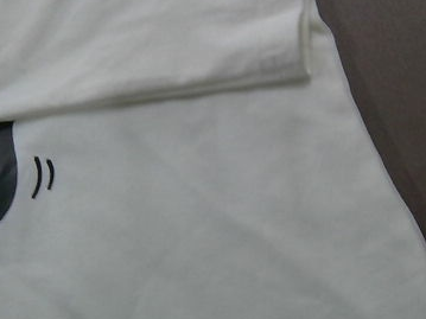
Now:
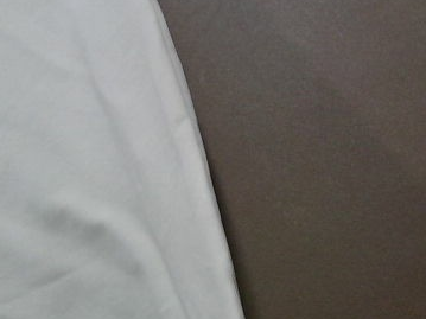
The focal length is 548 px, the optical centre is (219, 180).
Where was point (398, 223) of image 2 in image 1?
out of view
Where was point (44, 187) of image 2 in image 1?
out of view
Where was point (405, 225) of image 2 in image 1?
out of view
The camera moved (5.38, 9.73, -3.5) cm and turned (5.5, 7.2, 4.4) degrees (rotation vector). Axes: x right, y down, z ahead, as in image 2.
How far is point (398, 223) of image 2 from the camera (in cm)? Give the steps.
Same point in image 1: out of view, so can't triangulate
Depth ≈ 22.7 cm
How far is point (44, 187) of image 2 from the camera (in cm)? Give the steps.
Same point in image 1: out of view, so can't triangulate
Depth ≈ 26.5 cm
